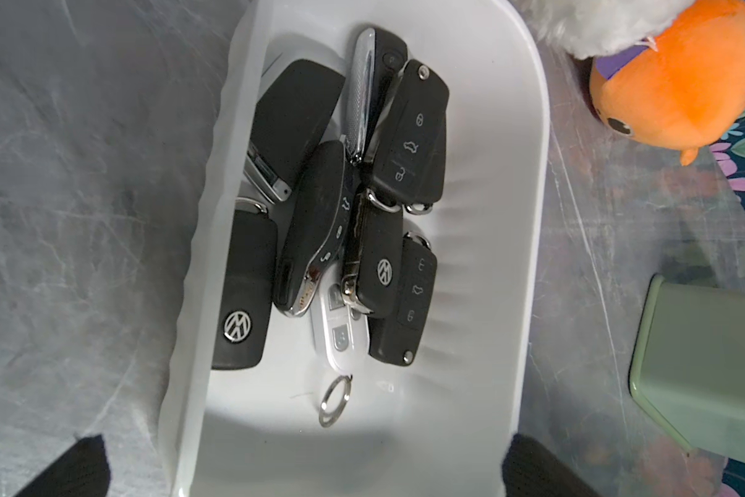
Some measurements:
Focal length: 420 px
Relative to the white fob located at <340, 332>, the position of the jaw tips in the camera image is lower.
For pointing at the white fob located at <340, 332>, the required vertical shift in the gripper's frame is down.
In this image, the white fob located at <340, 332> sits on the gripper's right.
